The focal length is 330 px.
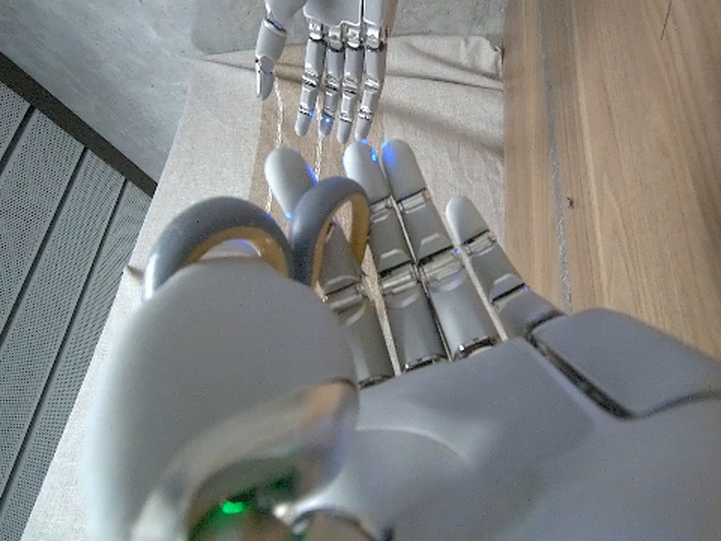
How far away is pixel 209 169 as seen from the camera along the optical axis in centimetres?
85.0

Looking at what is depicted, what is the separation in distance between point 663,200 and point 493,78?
70.3cm

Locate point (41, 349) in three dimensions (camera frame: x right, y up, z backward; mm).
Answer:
(-1102, -253, -1218)

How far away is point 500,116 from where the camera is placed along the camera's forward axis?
0.764 meters

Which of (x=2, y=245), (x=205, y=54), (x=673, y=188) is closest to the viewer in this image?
(x=673, y=188)

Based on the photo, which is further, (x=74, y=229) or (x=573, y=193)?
(x=74, y=229)

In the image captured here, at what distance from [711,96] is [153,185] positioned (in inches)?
76.79

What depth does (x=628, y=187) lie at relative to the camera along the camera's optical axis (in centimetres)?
25.2

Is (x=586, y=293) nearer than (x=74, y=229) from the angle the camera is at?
Yes

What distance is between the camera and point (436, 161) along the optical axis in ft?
2.437

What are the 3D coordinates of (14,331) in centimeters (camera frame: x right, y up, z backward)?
(-113.0, -18.5, -115.8)

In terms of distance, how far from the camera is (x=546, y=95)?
46.4cm

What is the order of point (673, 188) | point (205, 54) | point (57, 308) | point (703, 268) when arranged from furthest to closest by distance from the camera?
point (57, 308)
point (205, 54)
point (673, 188)
point (703, 268)

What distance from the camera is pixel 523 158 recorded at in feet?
1.850

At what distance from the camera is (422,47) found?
2.758 ft

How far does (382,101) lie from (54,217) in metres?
1.265

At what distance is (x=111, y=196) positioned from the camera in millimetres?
1489

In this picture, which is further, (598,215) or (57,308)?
(57,308)

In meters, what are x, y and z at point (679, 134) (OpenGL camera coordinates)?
(0.200, 0.078, -0.201)

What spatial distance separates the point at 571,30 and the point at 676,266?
1.058ft

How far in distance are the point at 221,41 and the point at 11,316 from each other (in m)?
1.059

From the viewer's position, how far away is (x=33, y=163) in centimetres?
123.1

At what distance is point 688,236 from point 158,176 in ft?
6.254
